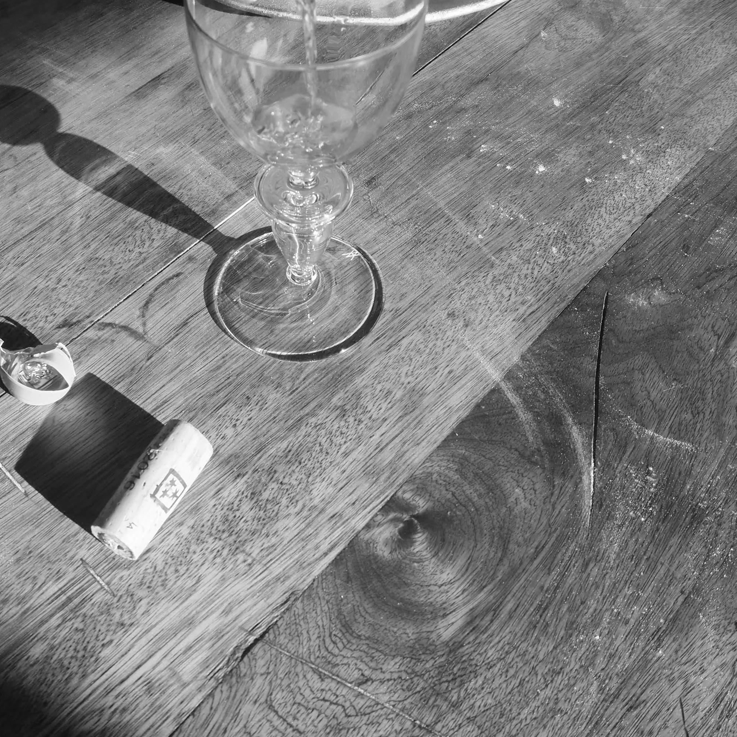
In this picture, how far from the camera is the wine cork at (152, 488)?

46.7 centimetres

